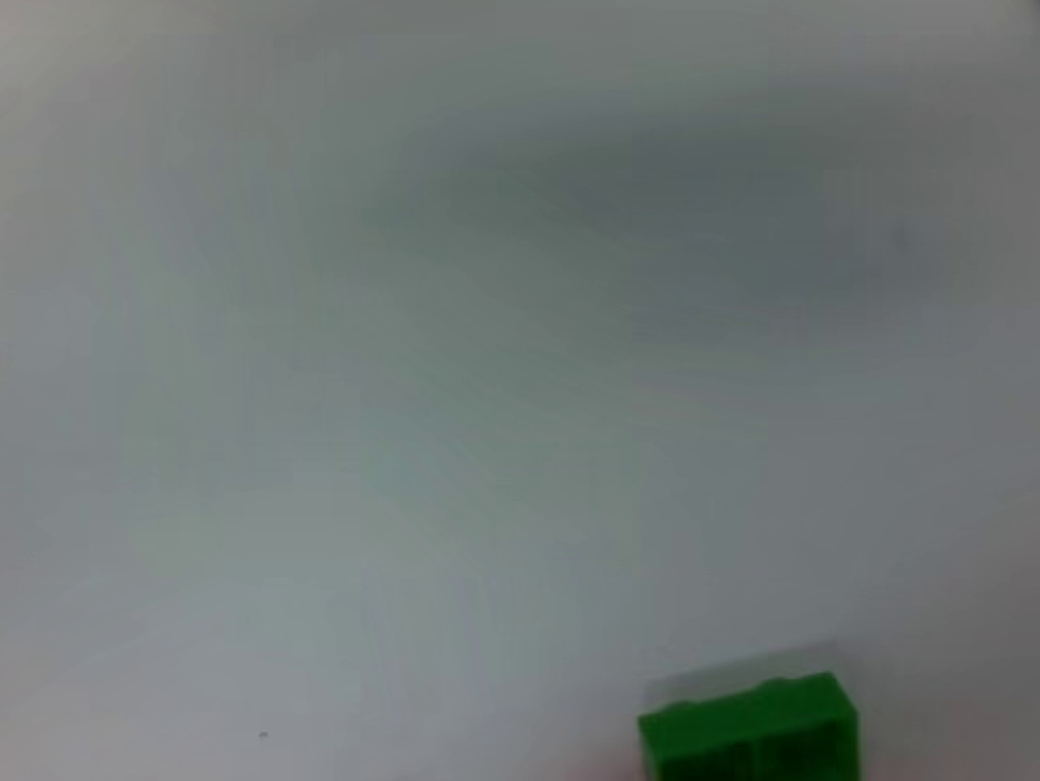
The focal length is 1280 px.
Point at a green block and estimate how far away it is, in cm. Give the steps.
Pixel: (777, 741)
Edges: (645, 764), (856, 728)
Size in pixels = sqrt((856 - 645)^2 + (764 - 728)^2) = 214 px
Physical size: about 3.2 cm
Depth = focal length * physical size / size in pixels = 1280 * 3.2 / 214 = 19.1 cm
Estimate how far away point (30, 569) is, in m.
0.233
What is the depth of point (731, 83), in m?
0.265
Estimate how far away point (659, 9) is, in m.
0.274
